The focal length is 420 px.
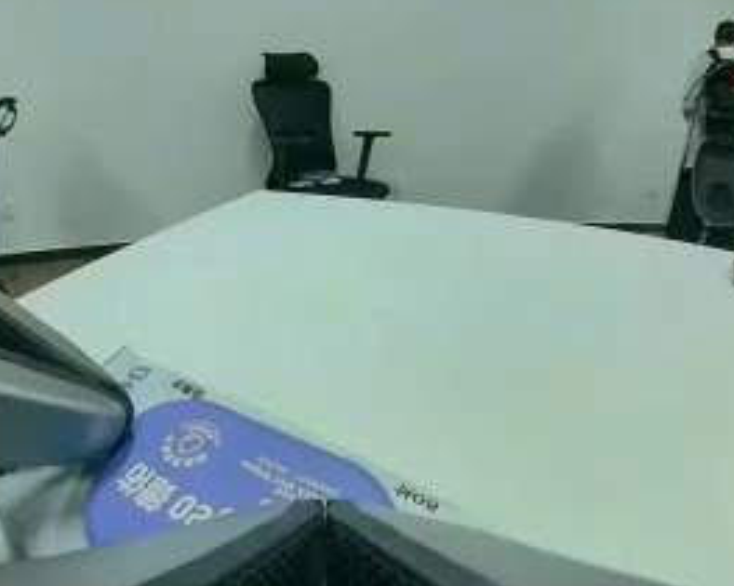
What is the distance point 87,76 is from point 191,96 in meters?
0.612

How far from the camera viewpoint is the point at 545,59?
239.6 cm

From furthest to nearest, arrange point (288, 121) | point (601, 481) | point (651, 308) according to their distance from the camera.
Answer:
point (288, 121) → point (651, 308) → point (601, 481)

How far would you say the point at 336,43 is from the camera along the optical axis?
2133 millimetres

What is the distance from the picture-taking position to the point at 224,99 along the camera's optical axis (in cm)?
213.5

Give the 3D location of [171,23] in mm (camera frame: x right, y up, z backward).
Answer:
(-1028, 1462, -1888)

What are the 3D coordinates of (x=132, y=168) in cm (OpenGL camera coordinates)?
(-135.7, 73.0, -217.4)

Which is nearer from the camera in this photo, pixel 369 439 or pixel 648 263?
pixel 369 439

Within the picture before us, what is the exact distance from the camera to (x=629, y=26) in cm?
238.0

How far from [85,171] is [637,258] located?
8.738 feet

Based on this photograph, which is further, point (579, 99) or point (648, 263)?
point (579, 99)

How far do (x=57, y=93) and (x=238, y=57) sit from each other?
1072 millimetres

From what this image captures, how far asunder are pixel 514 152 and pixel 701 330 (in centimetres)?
262.6

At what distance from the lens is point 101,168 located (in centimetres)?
212.8

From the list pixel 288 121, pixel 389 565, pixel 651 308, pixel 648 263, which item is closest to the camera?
pixel 389 565

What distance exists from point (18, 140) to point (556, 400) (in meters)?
2.899

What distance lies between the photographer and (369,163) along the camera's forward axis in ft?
8.153

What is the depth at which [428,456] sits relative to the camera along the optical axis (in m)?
0.185

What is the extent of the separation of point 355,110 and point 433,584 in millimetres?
2511

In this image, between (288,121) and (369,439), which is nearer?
(369,439)

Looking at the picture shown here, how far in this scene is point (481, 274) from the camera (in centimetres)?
37.6

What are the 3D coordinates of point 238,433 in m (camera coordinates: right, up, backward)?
(-0.048, -0.054, -0.150)

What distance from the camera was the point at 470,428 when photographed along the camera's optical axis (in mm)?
203
